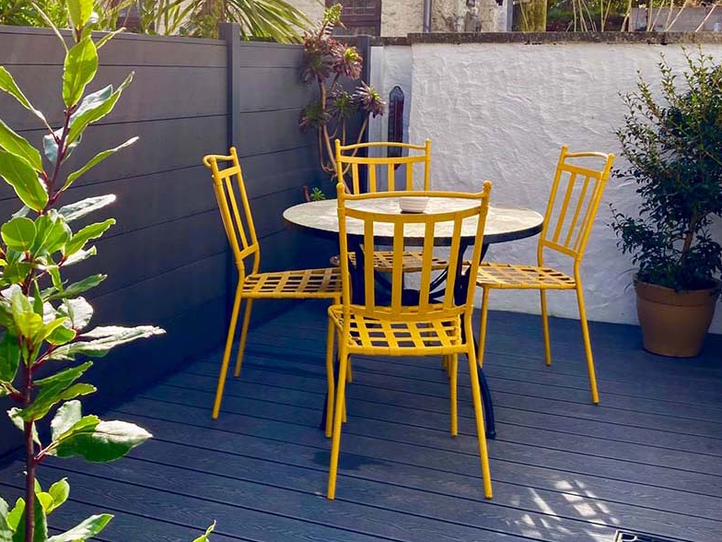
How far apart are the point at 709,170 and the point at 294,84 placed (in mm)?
1899

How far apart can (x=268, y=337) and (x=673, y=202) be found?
1835mm

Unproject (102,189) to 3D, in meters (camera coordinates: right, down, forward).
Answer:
(-0.87, -0.28, 3.32)

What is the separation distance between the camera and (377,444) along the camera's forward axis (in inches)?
129

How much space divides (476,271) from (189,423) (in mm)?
1191

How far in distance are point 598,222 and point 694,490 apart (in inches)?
79.2

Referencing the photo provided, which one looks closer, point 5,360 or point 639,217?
point 5,360

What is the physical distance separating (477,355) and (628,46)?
1813 mm

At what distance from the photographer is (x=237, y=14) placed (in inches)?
185

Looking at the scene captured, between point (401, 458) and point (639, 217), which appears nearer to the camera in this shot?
point (401, 458)

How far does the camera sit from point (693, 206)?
411 cm

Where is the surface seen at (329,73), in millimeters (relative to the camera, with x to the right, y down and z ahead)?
(-153, -942, 4760)

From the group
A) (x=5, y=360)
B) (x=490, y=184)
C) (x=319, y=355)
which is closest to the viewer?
(x=5, y=360)

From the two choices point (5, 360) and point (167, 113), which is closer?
point (5, 360)

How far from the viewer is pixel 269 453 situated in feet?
10.5

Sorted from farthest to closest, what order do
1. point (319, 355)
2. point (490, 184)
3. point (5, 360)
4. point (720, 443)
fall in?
1. point (319, 355)
2. point (720, 443)
3. point (490, 184)
4. point (5, 360)

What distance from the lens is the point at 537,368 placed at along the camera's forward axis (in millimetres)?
4150

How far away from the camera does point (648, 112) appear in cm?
464

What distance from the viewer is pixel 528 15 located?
686 cm

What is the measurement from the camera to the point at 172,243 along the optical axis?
3.84m

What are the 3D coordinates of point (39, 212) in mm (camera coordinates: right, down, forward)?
(-268, -49, 813)

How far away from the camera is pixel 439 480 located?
3.02 metres

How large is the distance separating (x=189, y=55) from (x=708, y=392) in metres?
2.38
